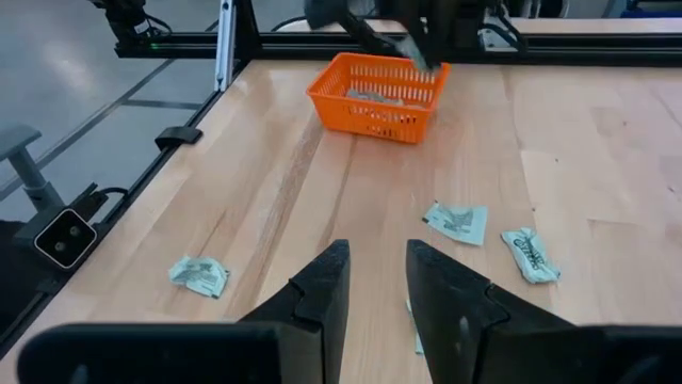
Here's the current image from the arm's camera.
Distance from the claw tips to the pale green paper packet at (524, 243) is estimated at 243 mm.
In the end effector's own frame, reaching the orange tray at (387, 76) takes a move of 47 mm right, 43 mm up and 396 mm forward.
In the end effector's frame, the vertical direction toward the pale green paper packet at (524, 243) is down.
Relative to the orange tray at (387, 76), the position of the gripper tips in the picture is lower.
